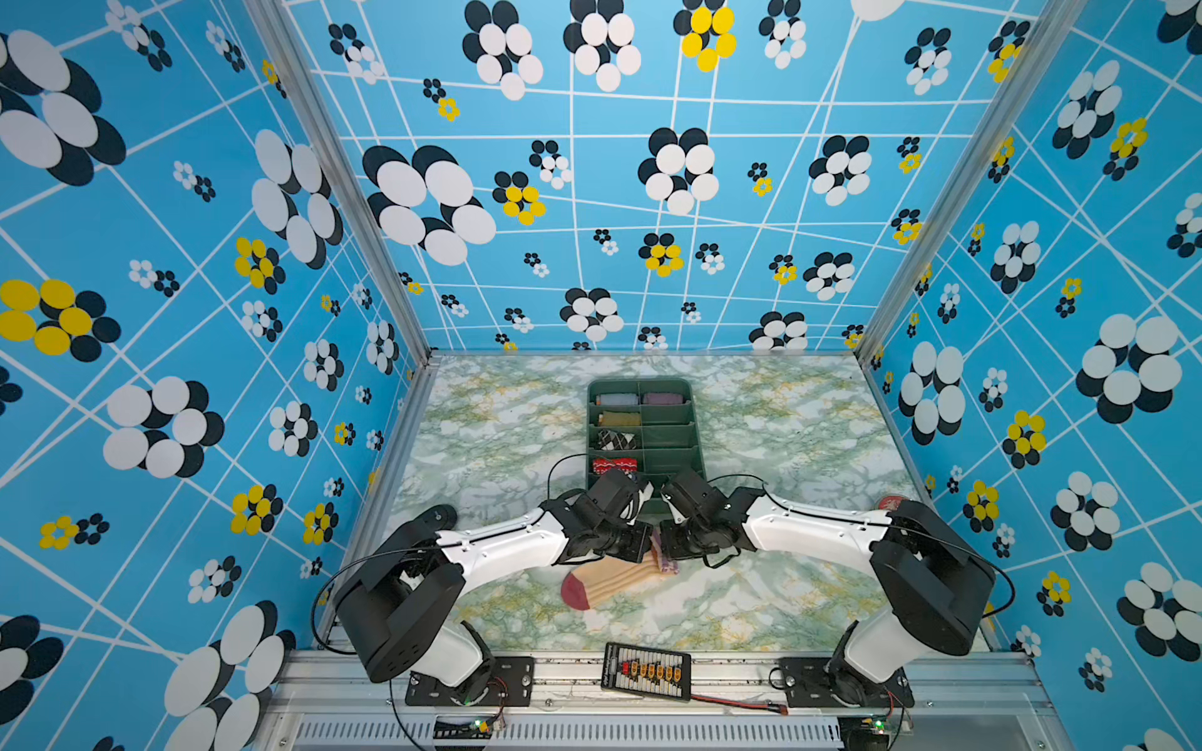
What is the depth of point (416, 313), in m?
1.168
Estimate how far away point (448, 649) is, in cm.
56.4
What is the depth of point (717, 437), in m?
1.060
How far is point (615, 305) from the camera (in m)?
1.166
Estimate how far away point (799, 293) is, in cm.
112.3
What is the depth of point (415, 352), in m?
1.230
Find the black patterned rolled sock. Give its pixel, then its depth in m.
(611, 440), 0.977 m
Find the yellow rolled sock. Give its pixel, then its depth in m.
(610, 418), 1.010 m
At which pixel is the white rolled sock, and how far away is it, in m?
(612, 398), 1.053 m
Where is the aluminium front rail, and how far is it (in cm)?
(729, 703), 72.7 cm
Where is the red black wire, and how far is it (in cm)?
(782, 710), 72.1 cm
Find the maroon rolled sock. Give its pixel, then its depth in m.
(651, 398), 1.054 m
